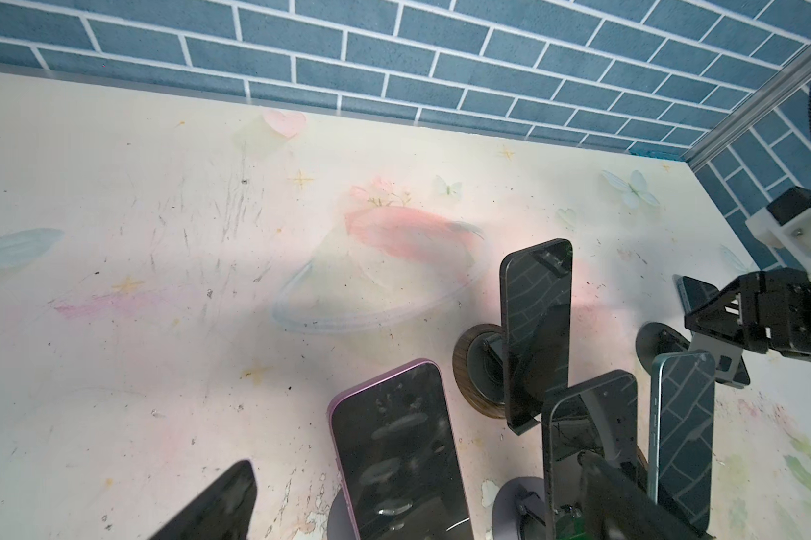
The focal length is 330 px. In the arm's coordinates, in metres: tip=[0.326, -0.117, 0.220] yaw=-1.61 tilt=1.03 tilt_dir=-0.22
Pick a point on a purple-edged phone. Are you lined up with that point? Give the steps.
Purple-edged phone: at (390, 424)
Where the gripper would land if it went straight down: (357, 485)
Offset right in the image ≈ 0.015 m
Offset up in the image ≈ 0.028 m
Image right, in the arm's axes = (cos(yaw), sin(yaw)) = (cos(-1.61), sin(-1.61)) = (-0.039, -0.999)
Image up, in the arm's axes = (-sin(yaw), cos(yaw)) = (0.999, -0.039)
Move = offset right × image right + offset up × image up = 0.015 × (-0.039, -0.999) + 0.028 × (0.999, -0.039) = (0.027, -0.016) m
New position = tip + move = (0.326, -0.117) + (0.027, -0.016) = (0.353, -0.133) m
Length of the move = √(0.027² + (-0.016)²) = 0.031 m
Lined up (within 0.02 m)? 0.031 ≥ 0.02, so no
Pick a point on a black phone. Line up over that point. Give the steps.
Black phone: at (537, 268)
Where the gripper would land if it went straight down: (357, 485)
Offset right in the image ≈ 0.126 m
Offset up in the image ≈ 0.136 m
Image right, in the arm's axes = (cos(yaw), sin(yaw)) = (cos(-1.61), sin(-1.61)) = (-0.039, -0.999)
Image up, in the arm's axes = (-sin(yaw), cos(yaw)) = (0.999, -0.039)
Move = offset right × image right + offset up × image up = 0.126 × (-0.039, -0.999) + 0.136 × (0.999, -0.039) = (0.131, -0.131) m
New position = tip + move = (0.326, -0.117) + (0.131, -0.131) = (0.457, -0.248) m
Length of the move = √(0.131² + (-0.131)²) = 0.185 m
Lined up before the move (within 0.02 m)? 0.185 ≥ 0.02, so no
